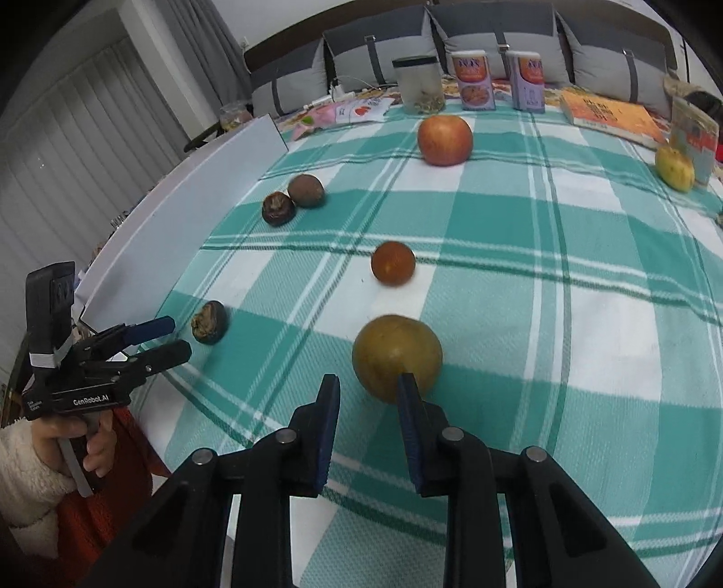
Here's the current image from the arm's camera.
Given the small red-orange fruit at (x=392, y=263) and the jar at (x=418, y=84), return the one farther from the camera.
Answer:
jar
The red apple at (x=445, y=139) is further than the brown-green round fruit at (x=396, y=358) by how much (cm)?
Answer:
12.7
whether the surface at (x=170, y=377) is farther from the viewer than the surface at (x=130, y=301)
Answer yes or no.
Answer:
No.
